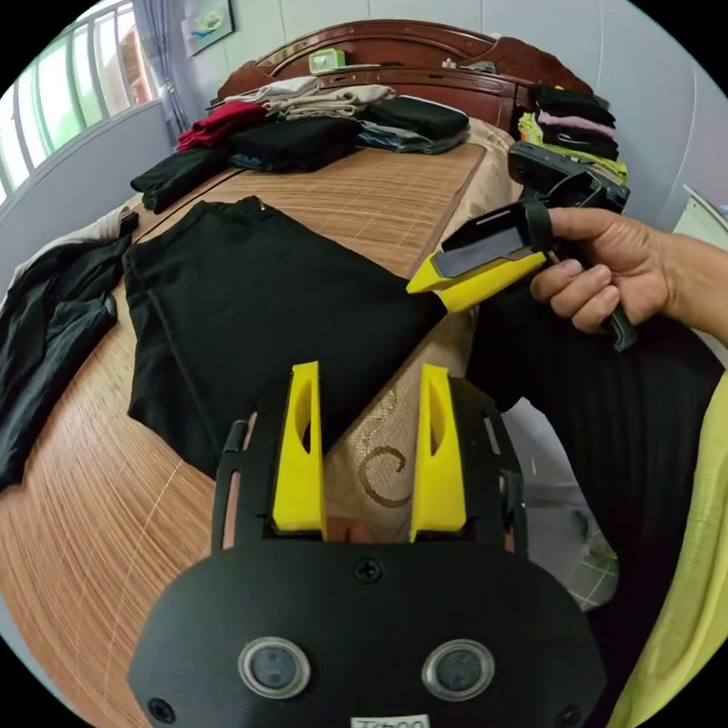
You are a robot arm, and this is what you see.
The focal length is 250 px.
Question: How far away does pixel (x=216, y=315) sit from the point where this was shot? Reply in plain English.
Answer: The estimated depth of pixel (x=216, y=315) from the camera is 9.9 inches.

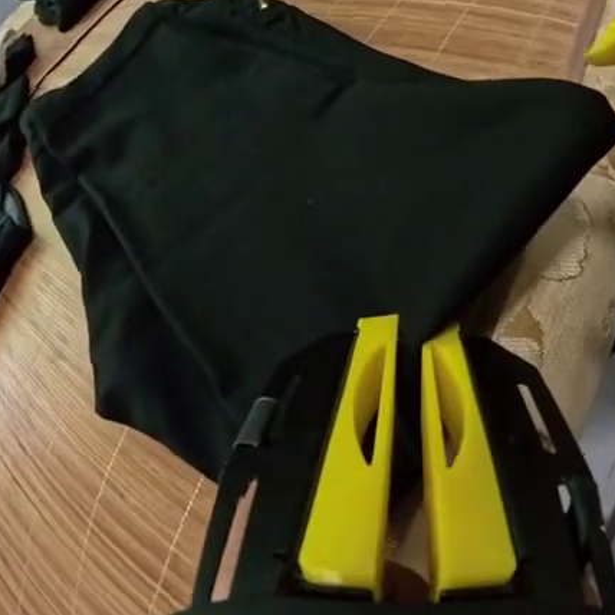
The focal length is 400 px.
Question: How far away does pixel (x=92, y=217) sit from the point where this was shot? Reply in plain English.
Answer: The estimated depth of pixel (x=92, y=217) from the camera is 12.2 inches.

